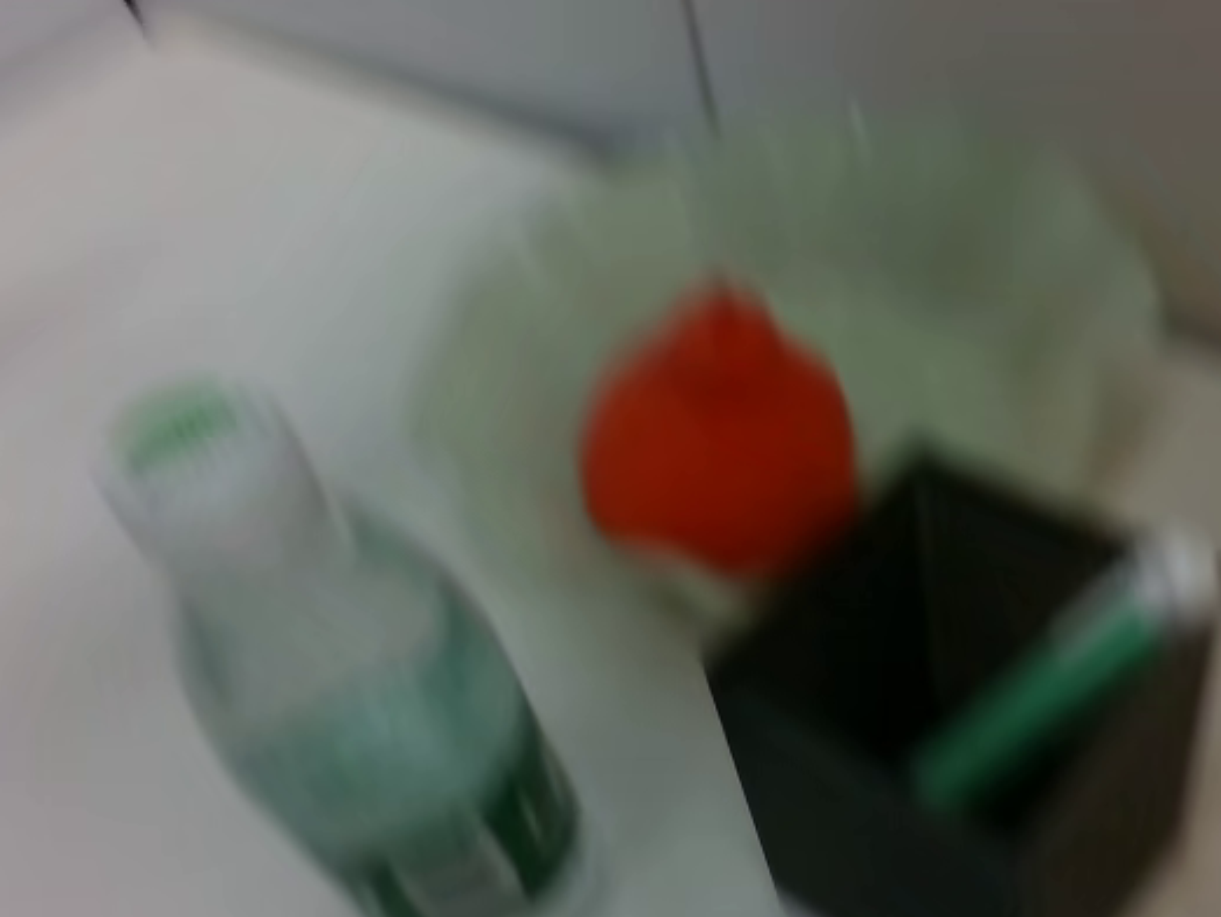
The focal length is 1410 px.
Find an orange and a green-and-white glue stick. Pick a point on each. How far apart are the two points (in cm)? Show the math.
Orange: pixel (719, 445), depth ≈ 37.4 cm
Green-and-white glue stick: pixel (1063, 679), depth ≈ 27.1 cm
Difference in the image plane ≈ 8.3 cm
Depth difference = 37.4 − 27.1 = 10.3 cm
Distance = √(difference in the image plane² + depth difference²) = √(8.3² + 10.3²) = 13.2 cm
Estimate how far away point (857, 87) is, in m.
0.475
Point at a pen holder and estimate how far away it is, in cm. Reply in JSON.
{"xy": [988, 784], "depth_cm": 28.8}
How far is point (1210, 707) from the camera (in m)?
0.356
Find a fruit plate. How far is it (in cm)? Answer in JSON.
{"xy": [1037, 272], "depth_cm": 42.0}
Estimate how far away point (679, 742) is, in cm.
37.6
